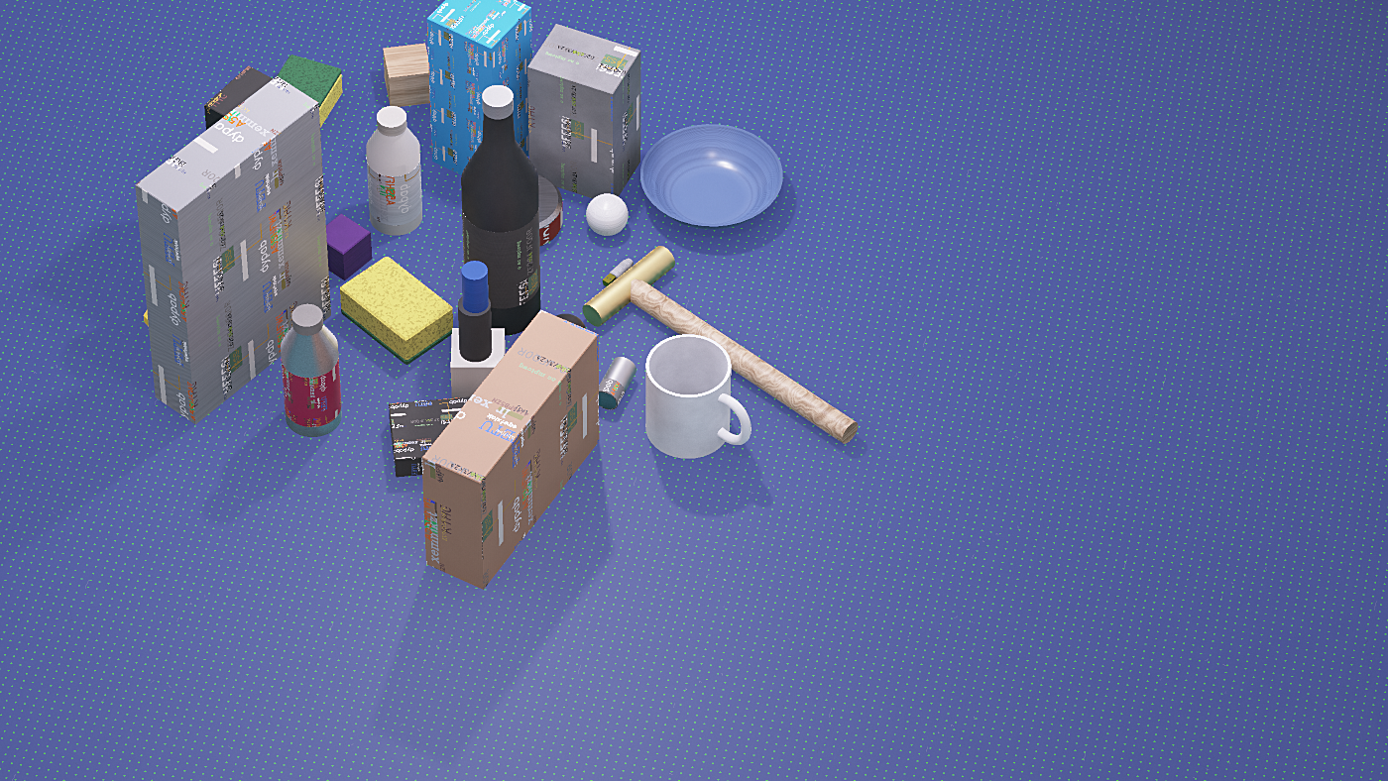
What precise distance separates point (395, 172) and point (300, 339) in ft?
0.904

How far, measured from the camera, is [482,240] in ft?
17.790

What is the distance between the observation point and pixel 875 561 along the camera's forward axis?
5.325 metres

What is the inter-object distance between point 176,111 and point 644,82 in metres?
0.489

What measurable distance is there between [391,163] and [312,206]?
0.523ft

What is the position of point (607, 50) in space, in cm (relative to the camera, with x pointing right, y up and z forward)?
(-8.8, 34.4, 556.4)

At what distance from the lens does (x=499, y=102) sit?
5.316 meters

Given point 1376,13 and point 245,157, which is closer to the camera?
point 245,157

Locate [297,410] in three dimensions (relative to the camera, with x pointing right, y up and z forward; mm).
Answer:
(-388, -20, 5402)

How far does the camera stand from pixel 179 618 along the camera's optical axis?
5.269 metres

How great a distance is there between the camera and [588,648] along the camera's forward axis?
5.249m

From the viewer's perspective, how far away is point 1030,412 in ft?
17.902

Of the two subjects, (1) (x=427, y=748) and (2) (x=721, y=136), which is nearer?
(1) (x=427, y=748)

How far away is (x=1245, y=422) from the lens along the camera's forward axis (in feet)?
17.881

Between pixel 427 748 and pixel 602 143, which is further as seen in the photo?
pixel 602 143

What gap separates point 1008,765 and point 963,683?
106 millimetres

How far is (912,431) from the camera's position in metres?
5.438
